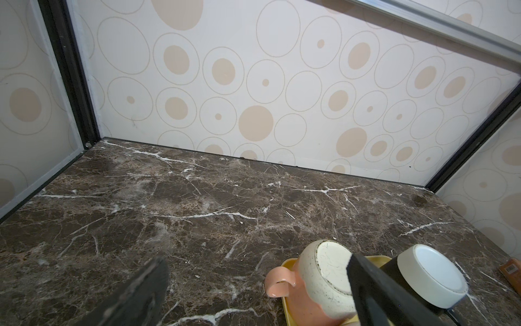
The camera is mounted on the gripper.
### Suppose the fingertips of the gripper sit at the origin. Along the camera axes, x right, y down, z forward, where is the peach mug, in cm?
(6.9, 8.7, 12.1)

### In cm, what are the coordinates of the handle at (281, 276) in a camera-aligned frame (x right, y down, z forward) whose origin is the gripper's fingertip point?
(3.1, 9.0, 14.8)

